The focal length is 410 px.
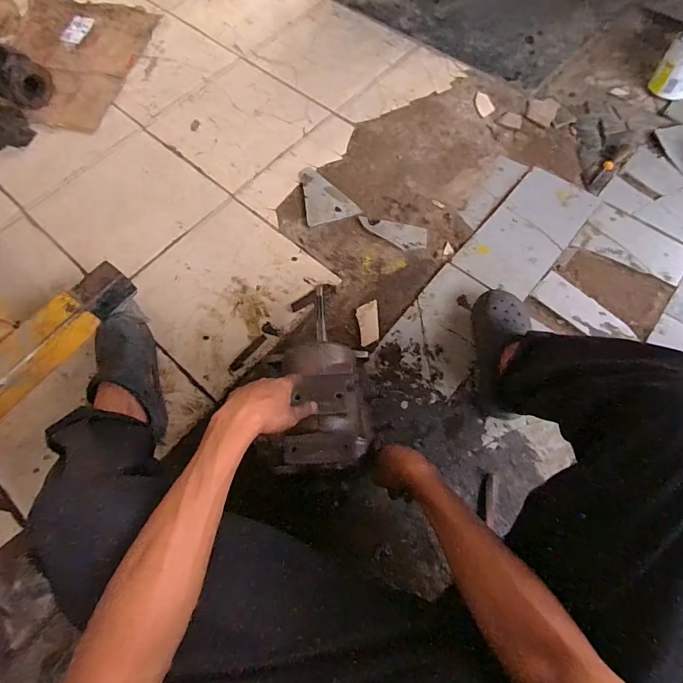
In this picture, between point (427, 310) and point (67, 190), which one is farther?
point (67, 190)

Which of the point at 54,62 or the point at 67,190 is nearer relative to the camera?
the point at 67,190

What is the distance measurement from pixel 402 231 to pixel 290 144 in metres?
0.435

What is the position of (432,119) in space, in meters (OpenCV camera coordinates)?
(0.261, -0.637, 1.187)

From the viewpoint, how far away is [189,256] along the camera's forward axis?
102.7cm

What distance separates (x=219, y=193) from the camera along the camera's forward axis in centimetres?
109.8

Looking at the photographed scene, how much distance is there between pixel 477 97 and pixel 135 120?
100.0 centimetres

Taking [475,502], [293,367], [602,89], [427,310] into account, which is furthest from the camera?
[602,89]

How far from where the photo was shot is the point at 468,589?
16.93 inches

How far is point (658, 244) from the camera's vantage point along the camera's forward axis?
38.81 inches

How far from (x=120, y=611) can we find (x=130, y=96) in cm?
141.9

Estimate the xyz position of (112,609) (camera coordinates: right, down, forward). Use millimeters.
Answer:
(-185, 216, 335)

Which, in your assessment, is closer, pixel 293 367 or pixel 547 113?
pixel 293 367

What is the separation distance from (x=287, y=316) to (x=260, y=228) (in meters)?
0.261

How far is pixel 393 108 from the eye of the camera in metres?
1.204

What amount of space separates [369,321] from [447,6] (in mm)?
1217

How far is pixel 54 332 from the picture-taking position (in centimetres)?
80.4

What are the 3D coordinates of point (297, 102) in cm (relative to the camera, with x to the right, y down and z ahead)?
(-12.9, -70.5, 122.4)

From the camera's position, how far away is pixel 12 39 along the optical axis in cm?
134.2

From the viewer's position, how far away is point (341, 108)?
47.94 inches

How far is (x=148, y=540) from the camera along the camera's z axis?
36.6cm

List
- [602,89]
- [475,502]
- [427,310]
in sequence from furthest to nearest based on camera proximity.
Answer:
[602,89] > [427,310] > [475,502]

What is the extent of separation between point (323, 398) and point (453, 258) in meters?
0.544
